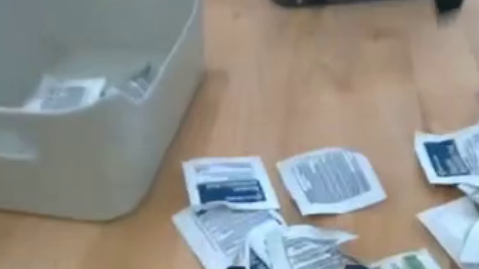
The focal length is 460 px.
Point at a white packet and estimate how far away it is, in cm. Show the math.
Location: (328, 177)
Edge pixels: (291, 194), (371, 168)
Size in the image = √((371 − 291)² + (194 − 168)²) = 84 px
Real size ≈ 5.2 cm
Distance from the camera = focal length × real size ÷ size in the image = 460 × 5.2 ÷ 84 = 28.5 cm
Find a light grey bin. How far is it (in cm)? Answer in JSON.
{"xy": [66, 162], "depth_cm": 22.4}
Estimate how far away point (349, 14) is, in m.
0.42
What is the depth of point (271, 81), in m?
0.35
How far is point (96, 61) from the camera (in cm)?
37.5
